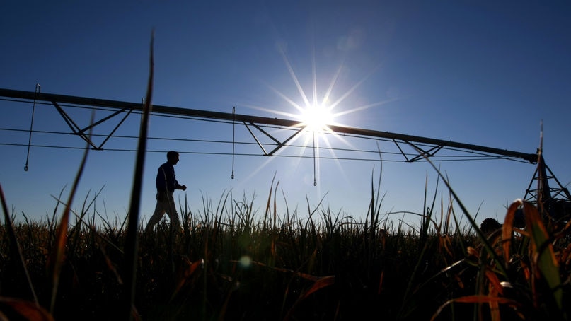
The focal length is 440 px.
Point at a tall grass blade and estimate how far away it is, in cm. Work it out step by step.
Pixel: (63, 230)
Opposite edges: (50, 312), (94, 109)
Span in pixels = sqrt((94 - 50)^2 + (312 - 109)^2) = 208 px
Actual span: about 40.0 cm
Distance = focal length * actual span / span in pixels = 440 * 40.0 / 208 = 84.6 cm
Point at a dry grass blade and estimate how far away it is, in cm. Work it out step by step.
Pixel: (509, 230)
Opposite edges: (506, 268), (514, 201)
Span in pixels = sqrt((514 - 506)^2 + (268 - 201)^2) = 67 px
Actual span: about 20.3 cm
Distance = focal length * actual span / span in pixels = 440 * 20.3 / 67 = 133.3 cm
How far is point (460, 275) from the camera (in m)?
2.01
